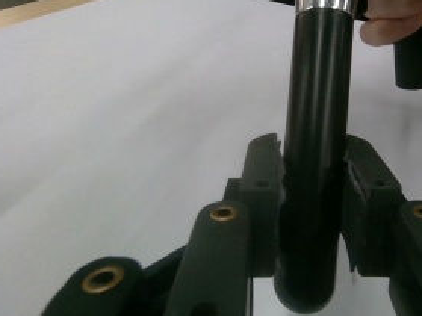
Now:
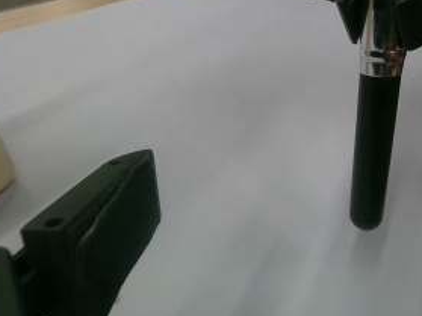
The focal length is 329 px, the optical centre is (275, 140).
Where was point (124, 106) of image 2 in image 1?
[52, 129]
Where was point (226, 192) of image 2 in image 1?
[173, 215]
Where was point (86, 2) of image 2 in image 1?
[9, 17]
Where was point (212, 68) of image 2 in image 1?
[154, 79]
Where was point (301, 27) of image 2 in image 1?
[249, 30]
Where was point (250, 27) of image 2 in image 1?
[194, 33]
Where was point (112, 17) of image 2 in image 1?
[38, 32]
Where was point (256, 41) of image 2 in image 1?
[202, 47]
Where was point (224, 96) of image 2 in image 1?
[168, 107]
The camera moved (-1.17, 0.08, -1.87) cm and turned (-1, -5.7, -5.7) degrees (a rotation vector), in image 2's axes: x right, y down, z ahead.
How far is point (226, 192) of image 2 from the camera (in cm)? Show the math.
Same point in image 1: (173, 215)
Lens distortion: small
Corrected for the turn = (173, 215) rotated by (1, 5.7, 5.7) degrees = (202, 199)
Shift in x = 202 - 226 = -24 px
Pixels from centre = 202 - 275 = -73 px
Depth = (focal length * move right - pixels from centre * move ahead) / shift = (329 * (-1.17) - (-73) * (-1.87)) / (-24) = (-384.93 - 136.51) / (-24) = -521.44 / (-24) = 21.7 cm
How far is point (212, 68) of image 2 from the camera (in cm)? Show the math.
Same point in image 1: (154, 79)
Lens distortion: small
Corrected for the turn = (154, 79) rotated by (1, 5.7, 5.7) degrees = (196, 65)
Shift in x = 196 - 212 = -16 px
Pixels from centre = 196 - 275 = -79 px
Depth = (focal length * move right - pixels from centre * move ahead) / shift = (329 * (-1.17) - (-79) * (-1.87)) / (-16) = (-384.93 - 147.73) / (-16) = -532.66 / (-16) = 33.3 cm
